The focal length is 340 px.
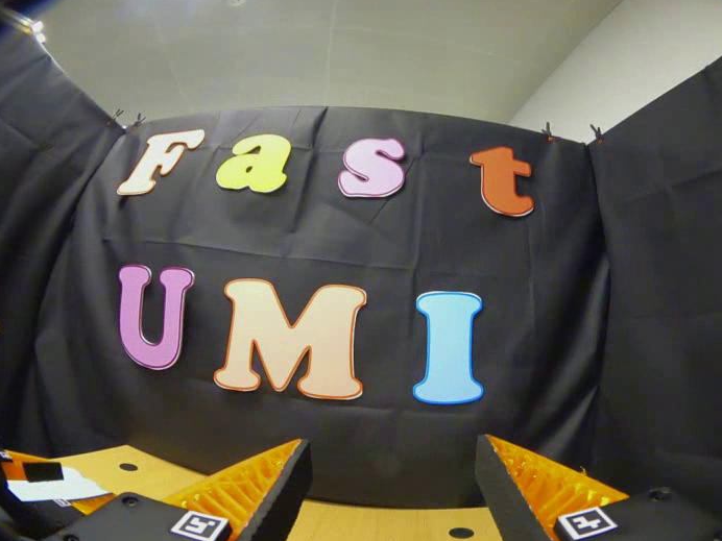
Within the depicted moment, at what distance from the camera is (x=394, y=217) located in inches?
35.88

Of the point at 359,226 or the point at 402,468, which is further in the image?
the point at 359,226

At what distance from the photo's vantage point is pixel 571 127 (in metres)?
1.419

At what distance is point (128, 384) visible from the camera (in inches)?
28.69

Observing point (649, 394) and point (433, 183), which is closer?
point (649, 394)

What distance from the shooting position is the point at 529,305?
79.3 centimetres

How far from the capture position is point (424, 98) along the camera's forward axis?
2273 mm

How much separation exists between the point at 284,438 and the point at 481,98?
270.6 cm

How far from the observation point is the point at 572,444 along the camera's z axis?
2.219 feet

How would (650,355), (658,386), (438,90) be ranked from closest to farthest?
(658,386), (650,355), (438,90)

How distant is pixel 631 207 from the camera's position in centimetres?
74.4

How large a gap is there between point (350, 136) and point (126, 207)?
2.665 feet

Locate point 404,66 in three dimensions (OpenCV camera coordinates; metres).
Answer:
(0.256, -1.661, 1.941)

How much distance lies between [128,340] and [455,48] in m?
2.448

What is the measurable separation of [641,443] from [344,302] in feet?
2.906

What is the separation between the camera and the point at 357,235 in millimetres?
893

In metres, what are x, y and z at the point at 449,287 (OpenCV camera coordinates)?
(0.225, 0.047, 0.830)

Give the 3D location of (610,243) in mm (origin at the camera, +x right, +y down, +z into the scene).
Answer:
(771, -114, 824)

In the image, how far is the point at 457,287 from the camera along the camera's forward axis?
2.719 feet

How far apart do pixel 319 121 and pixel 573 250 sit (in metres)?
0.951

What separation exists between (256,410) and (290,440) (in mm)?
119

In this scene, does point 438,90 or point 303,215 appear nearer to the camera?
point 303,215

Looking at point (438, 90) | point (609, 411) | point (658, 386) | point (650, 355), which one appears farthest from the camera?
point (438, 90)
